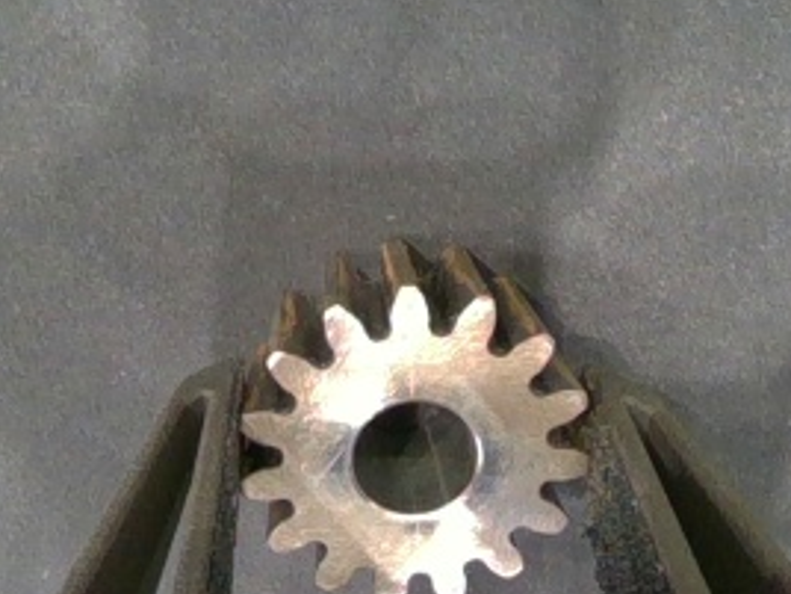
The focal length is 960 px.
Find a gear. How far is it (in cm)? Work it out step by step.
Position in the image: (370, 362)
Opposite edges: (243, 424), (565, 424)
Span in pixels = 565 - 243 = 322 px
True span ~ 3.9 cm
Depth = focal length * true span / span in pixels = 960 * 3.9 / 322 = 11.6 cm
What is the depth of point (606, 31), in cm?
12.0
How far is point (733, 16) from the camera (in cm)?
12.0
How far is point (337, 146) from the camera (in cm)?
12.4
